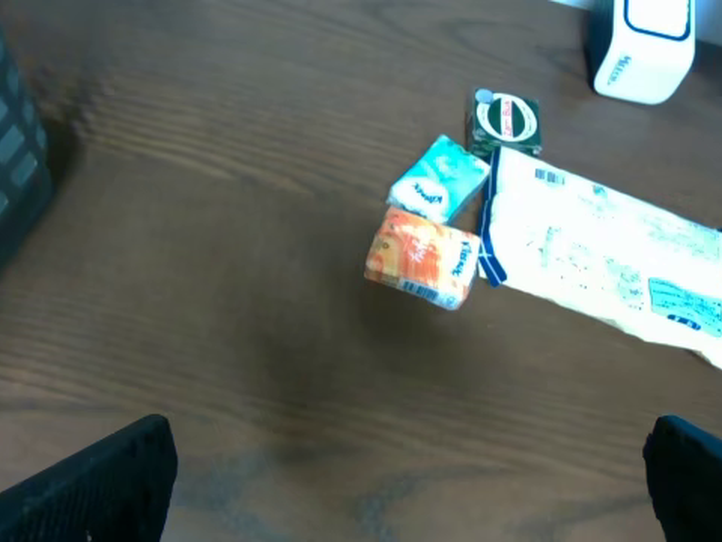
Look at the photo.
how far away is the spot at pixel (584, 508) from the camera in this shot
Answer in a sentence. Looking through the camera, the spot at pixel (584, 508) is about 30.4 centimetres away.
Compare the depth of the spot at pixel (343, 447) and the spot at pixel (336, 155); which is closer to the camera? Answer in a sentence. Looking at the spot at pixel (343, 447) and the spot at pixel (336, 155), what sits nearer the lens is the spot at pixel (343, 447).
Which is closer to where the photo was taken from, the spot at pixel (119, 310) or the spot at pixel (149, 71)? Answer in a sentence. Comparing the spot at pixel (119, 310) with the spot at pixel (149, 71), the nearer to the camera is the spot at pixel (119, 310).
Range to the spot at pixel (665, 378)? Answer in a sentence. By my estimate, the spot at pixel (665, 378) is 35.0 centimetres from the camera.
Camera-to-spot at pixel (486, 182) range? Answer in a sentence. The range from the camera to the spot at pixel (486, 182) is 38.9 centimetres.
